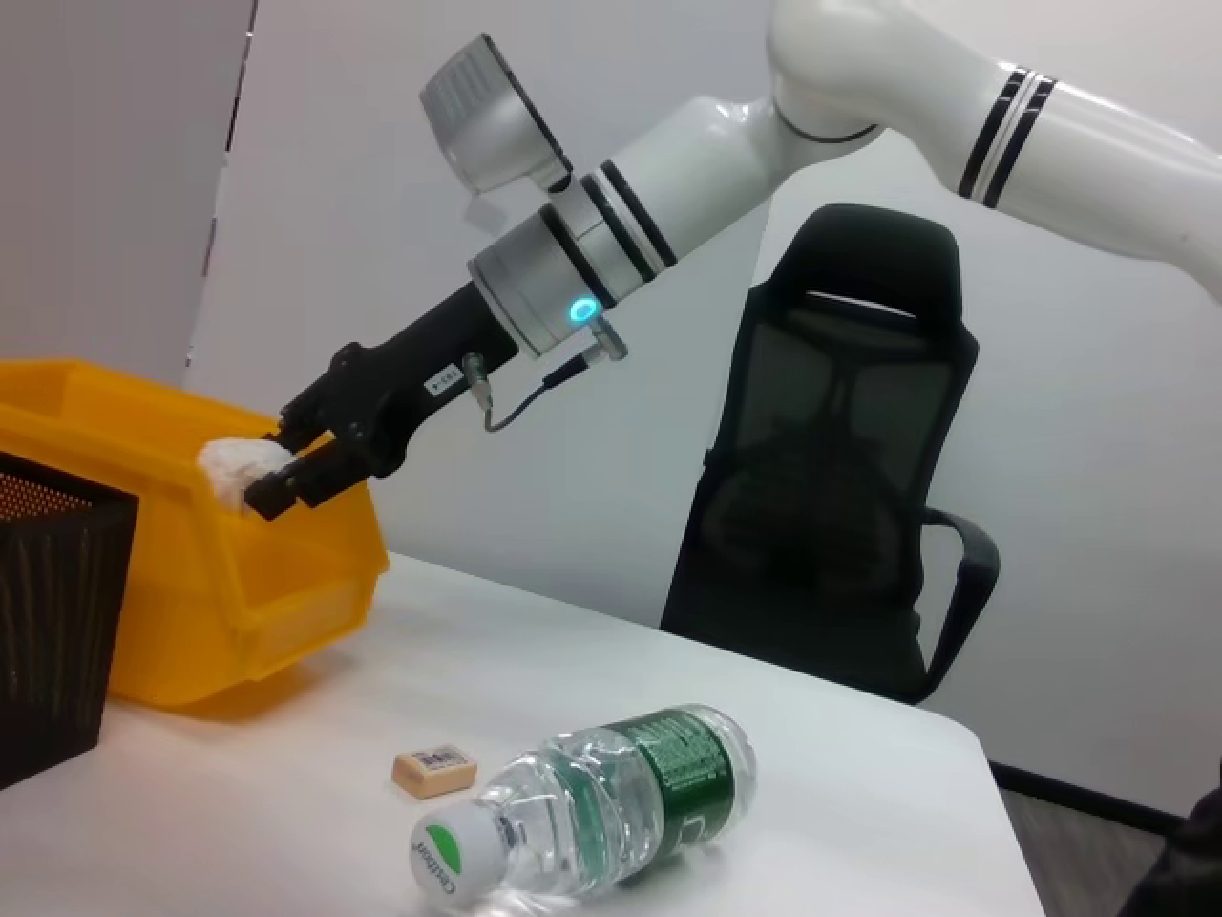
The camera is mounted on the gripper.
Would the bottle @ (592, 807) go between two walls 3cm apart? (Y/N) N
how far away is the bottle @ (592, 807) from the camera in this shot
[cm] Looks like 44.2cm.
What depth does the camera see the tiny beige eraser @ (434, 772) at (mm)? Depth: 509mm.
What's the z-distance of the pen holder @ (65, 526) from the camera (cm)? 43.1cm from the camera.
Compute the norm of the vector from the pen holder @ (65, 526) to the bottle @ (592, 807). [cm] Somewhere around 22.1cm.
